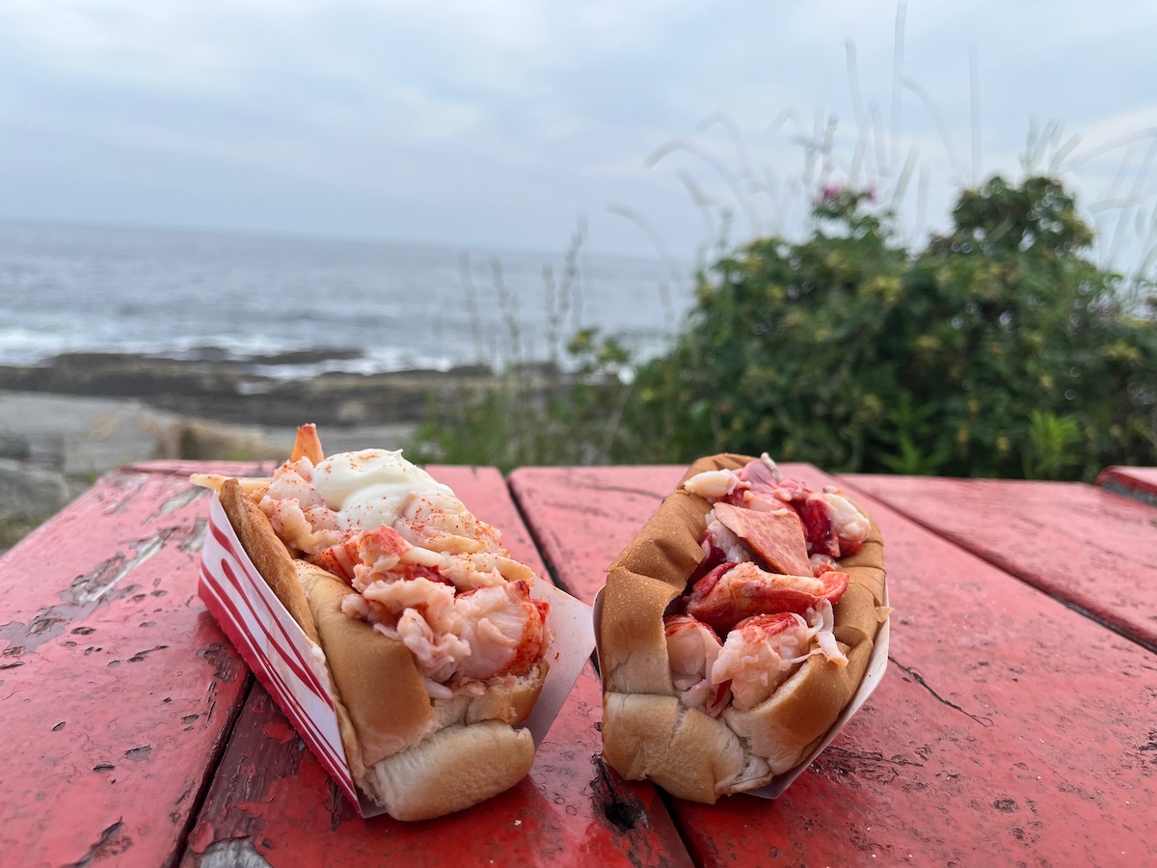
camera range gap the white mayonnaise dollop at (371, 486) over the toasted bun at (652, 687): 1.9 inches.
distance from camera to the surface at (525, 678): 11.7 inches.
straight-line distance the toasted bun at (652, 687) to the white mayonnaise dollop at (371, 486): 4.6 inches.
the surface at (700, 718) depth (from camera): 11.5 inches.
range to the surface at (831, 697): 11.4 inches.
